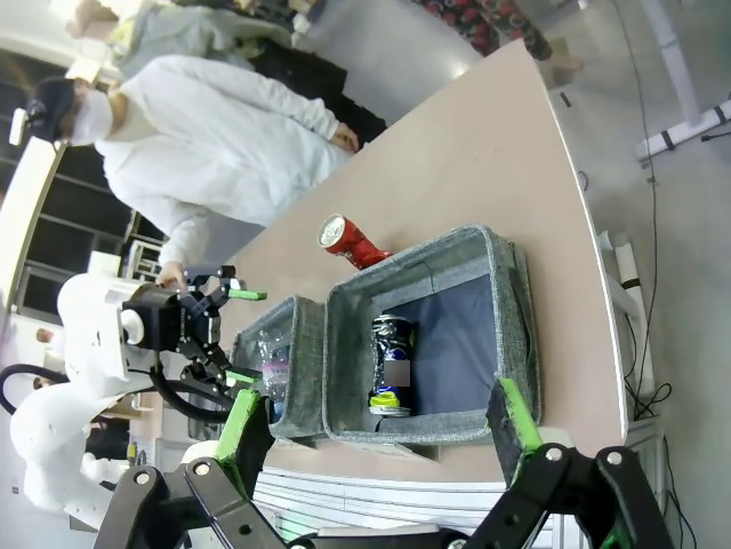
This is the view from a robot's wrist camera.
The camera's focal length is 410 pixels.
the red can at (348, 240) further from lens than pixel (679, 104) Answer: No.
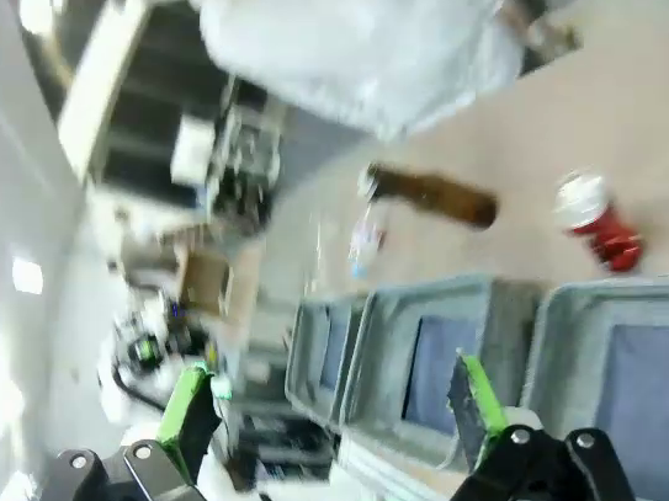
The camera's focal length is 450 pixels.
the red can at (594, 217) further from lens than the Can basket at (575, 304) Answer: No.
